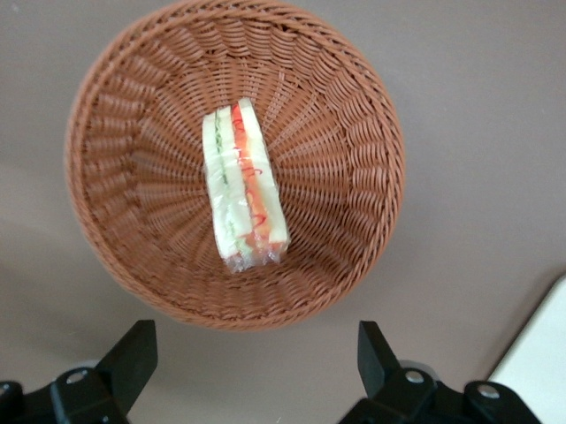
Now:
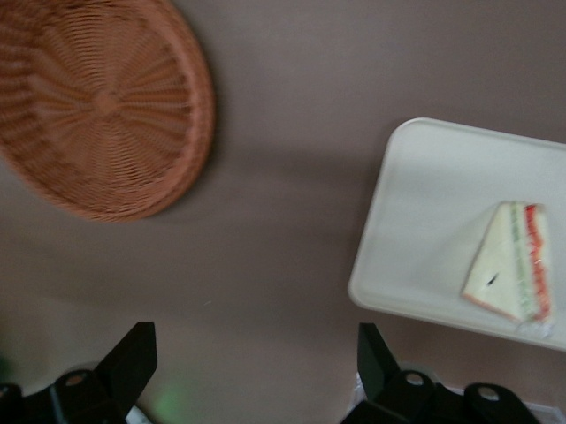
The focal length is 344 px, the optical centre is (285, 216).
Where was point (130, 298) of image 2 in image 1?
[177, 401]
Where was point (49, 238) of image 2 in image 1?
[90, 314]
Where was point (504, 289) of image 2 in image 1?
out of view
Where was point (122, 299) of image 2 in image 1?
[166, 401]
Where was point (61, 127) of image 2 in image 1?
[164, 190]
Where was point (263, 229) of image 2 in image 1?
hidden
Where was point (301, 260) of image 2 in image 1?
hidden
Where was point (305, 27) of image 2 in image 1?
[504, 150]
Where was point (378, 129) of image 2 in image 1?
[545, 271]
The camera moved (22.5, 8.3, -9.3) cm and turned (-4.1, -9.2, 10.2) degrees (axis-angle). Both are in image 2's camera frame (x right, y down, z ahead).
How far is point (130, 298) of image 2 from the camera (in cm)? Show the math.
Same point in image 1: (177, 401)
Lens distortion: small
Without the rotation = (177, 401) rotated by (4.1, 9.2, -10.2) degrees = (267, 376)
Disparity in x = 267 - 130 = 137 px
Pixels from centre = 267 - 285 = -18 px
Depth = (focal length · move right - pixels from centre · move ahead) / disparity = (344 · 22.5 - (-18) · (-9.3)) / 137 = (7740 - 167.4) / 137 = 7572.6 / 137 = 55.3 cm
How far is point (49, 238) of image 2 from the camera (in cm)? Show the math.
Same point in image 1: (90, 314)
Lens distortion: small
Without the rotation = (90, 314) rotated by (4.1, 9.2, -10.2) degrees = (176, 308)
Disparity in x = 176 - 49 = 127 px
Pixels from centre = 176 - 285 = -109 px
Depth = (focal length · move right - pixels from centre · move ahead) / disparity = (344 · 22.5 - (-109) · (-9.3)) / 127 = (7740 - 1013.7) / 127 = 6726.3 / 127 = 53.0 cm
